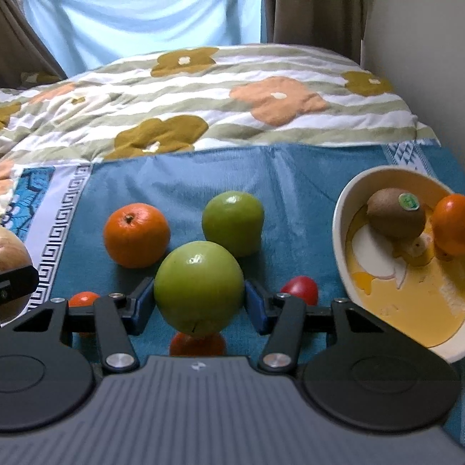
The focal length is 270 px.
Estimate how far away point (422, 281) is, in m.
0.172
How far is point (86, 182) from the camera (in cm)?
31.2
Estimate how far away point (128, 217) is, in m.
0.210
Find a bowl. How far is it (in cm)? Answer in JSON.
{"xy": [342, 229], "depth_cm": 19.7}
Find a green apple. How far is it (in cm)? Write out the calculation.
Location: (233, 221)
Endpoints: (201, 219), (262, 228)
Size in the image = sqrt((262 - 201)^2 + (228 - 219)^2) = 62 px
Actual size ≈ 4.8 cm
Distance = focal length * actual size / size in the image = 270 * 4.8 / 62 = 20.9 cm
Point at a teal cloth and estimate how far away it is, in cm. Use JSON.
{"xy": [283, 186], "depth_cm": 26.5}
